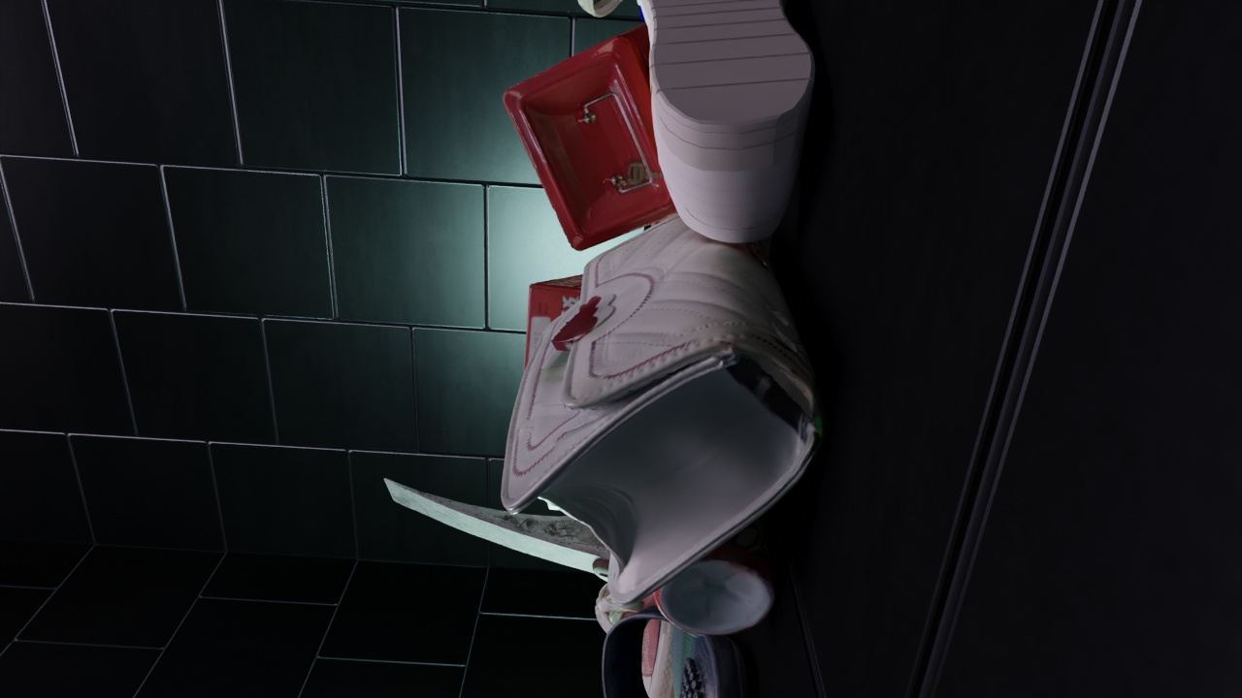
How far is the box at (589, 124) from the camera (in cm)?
78.9
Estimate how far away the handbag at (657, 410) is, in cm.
44.4
